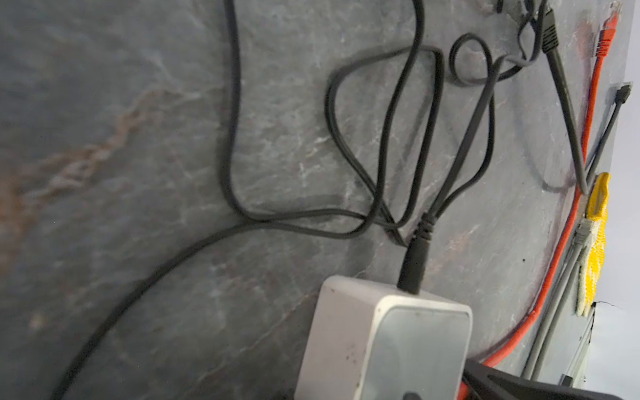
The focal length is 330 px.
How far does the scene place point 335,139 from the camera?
0.321 ft

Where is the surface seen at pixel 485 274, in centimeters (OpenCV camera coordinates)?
(10.0, 4.2, 18.9)

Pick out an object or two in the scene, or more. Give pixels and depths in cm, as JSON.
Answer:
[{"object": "switch", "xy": [378, 361], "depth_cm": 8.4}]

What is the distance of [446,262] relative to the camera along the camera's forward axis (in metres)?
0.15

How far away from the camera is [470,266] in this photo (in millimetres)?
174

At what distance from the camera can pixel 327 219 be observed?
0.328 feet

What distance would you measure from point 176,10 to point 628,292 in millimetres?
811

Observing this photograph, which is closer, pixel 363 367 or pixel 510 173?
pixel 363 367

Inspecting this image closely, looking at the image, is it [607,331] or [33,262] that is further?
[607,331]

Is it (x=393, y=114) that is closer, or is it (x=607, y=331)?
(x=393, y=114)

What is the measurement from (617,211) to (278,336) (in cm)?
71.1

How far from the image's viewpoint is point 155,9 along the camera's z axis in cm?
6.6

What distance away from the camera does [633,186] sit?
0.53 metres

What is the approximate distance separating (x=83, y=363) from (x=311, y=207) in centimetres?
6.0

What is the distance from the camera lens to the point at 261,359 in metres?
0.09

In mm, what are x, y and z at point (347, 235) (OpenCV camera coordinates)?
(8, 10, 96)

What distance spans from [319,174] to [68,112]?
56 mm

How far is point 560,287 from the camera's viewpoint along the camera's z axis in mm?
322
